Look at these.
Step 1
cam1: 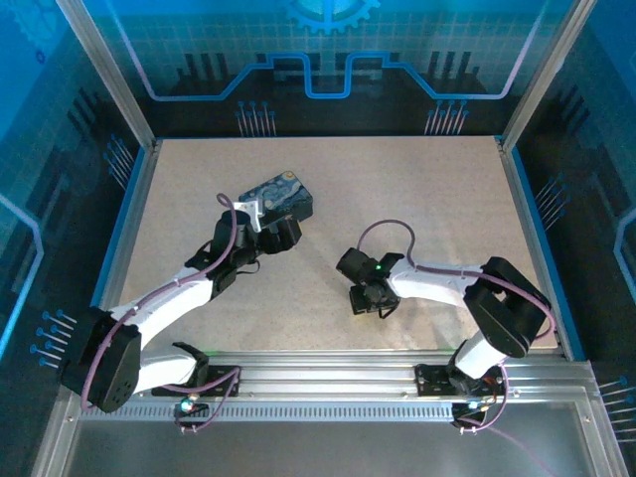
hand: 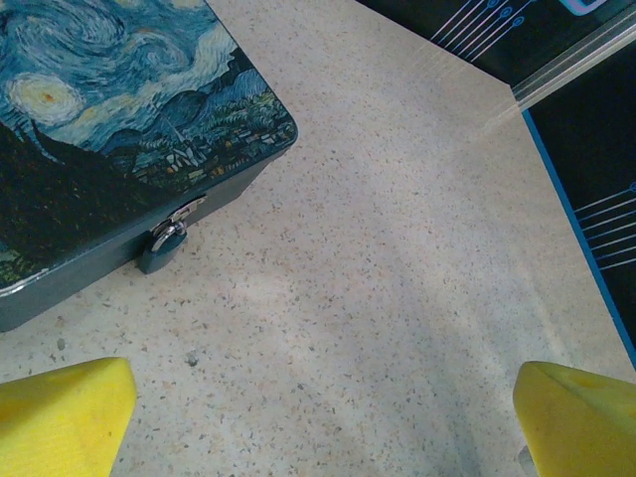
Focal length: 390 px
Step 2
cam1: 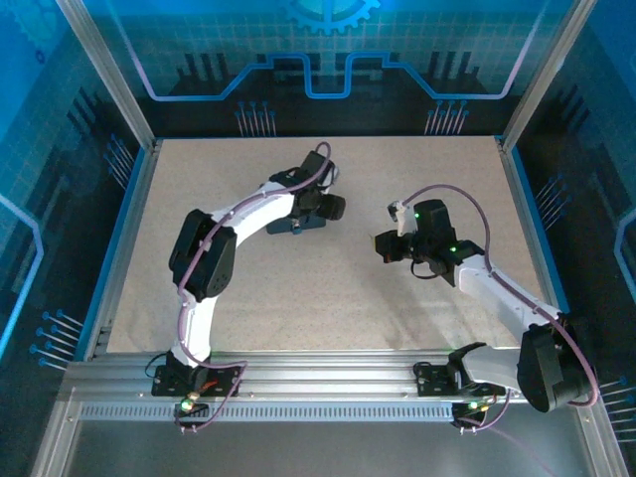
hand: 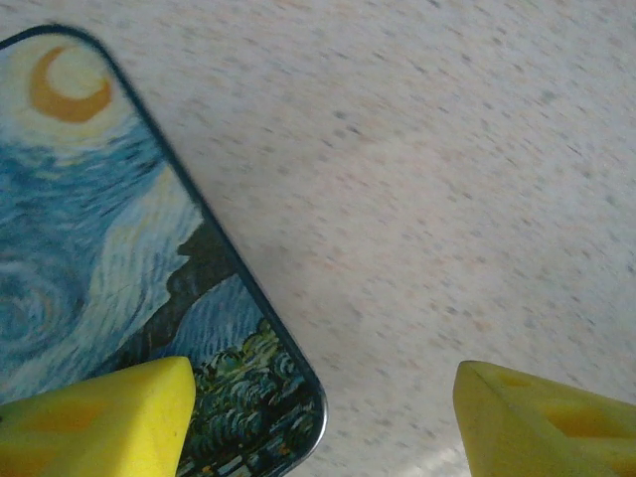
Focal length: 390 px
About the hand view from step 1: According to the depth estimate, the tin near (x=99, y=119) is 15.9 centimeters from the camera.
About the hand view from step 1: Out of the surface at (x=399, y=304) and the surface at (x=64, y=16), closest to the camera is the surface at (x=64, y=16).
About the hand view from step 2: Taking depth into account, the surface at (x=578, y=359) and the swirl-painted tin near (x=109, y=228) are 22.6 centimeters apart.
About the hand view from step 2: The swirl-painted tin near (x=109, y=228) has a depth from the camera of 16.3 centimeters.
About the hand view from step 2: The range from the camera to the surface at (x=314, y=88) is 18.2 centimeters.
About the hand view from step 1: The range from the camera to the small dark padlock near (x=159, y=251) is 20.2 centimeters.
